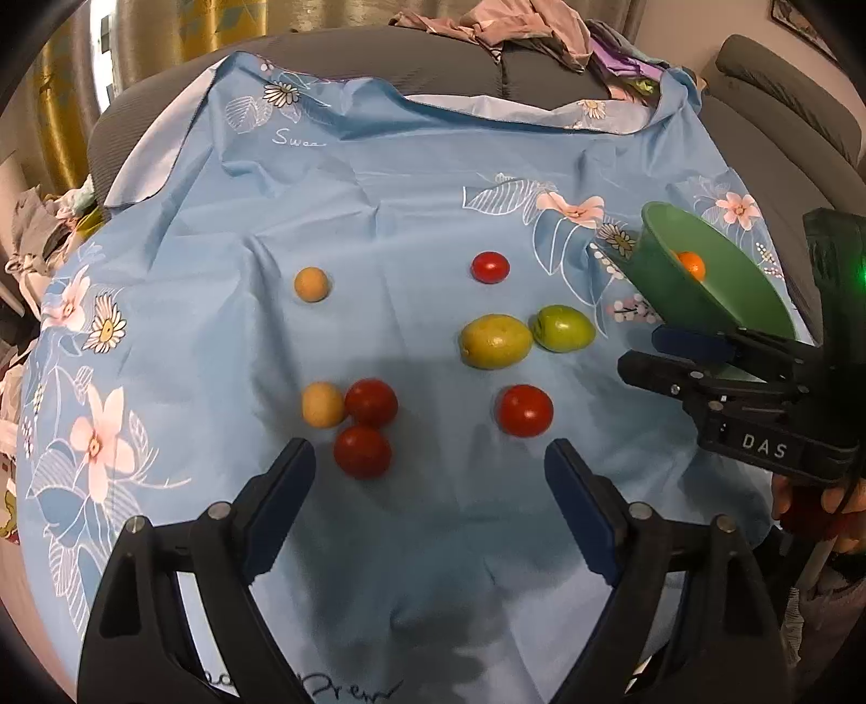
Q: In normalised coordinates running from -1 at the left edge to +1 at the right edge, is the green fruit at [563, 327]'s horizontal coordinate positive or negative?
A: Positive
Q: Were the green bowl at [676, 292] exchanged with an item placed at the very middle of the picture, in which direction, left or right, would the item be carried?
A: Right
